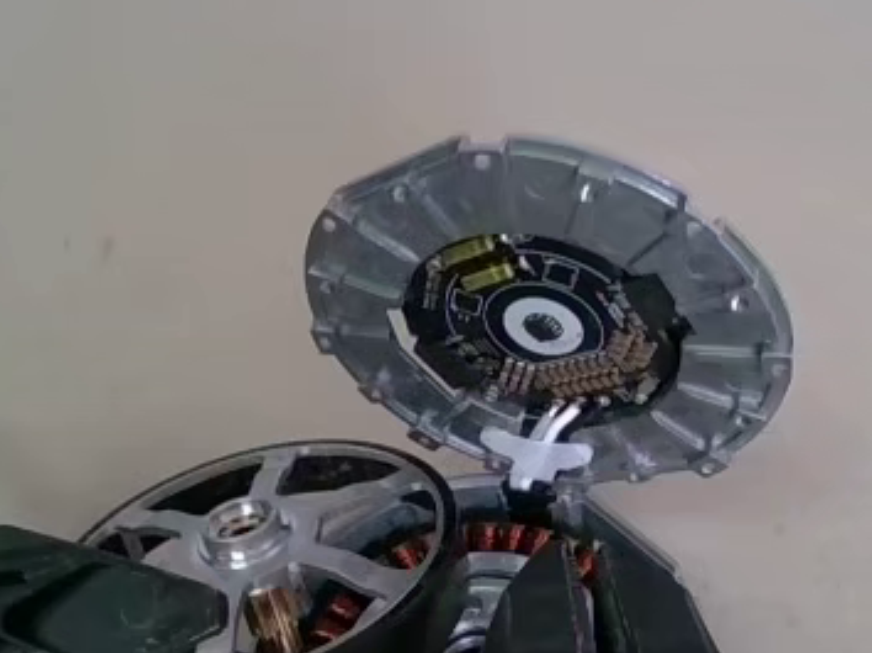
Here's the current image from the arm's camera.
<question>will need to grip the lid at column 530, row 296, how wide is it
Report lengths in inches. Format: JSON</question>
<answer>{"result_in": 3.3}</answer>
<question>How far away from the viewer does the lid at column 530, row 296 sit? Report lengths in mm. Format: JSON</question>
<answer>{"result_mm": 164}</answer>
